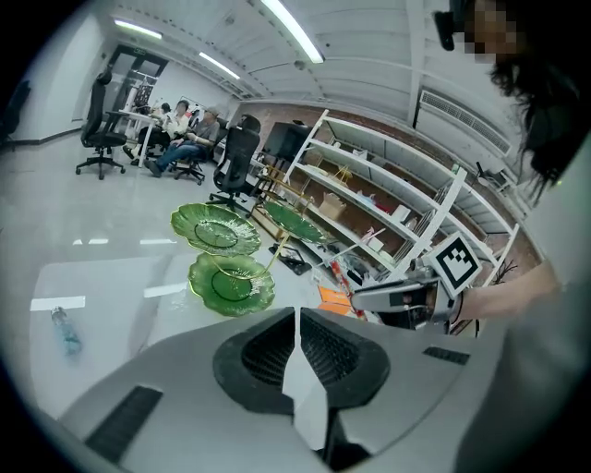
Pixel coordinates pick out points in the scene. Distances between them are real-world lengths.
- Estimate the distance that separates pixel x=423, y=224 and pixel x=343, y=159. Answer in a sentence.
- My estimate is 4.7 feet.
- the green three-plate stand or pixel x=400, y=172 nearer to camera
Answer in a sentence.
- It's the green three-plate stand.
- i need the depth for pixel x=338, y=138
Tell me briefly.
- 6.9 feet from the camera.
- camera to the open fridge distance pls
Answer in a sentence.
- I'd need a view that shows the open fridge, and this one doesn't.
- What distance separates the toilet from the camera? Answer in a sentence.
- There isn't a toilet in this view.
